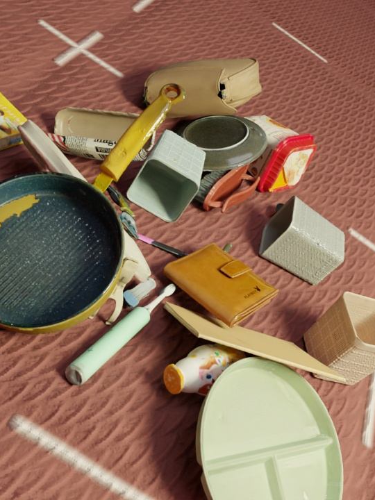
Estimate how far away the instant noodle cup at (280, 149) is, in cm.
118.2
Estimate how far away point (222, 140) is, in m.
1.090
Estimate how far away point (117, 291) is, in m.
0.771
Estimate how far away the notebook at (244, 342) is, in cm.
83.4
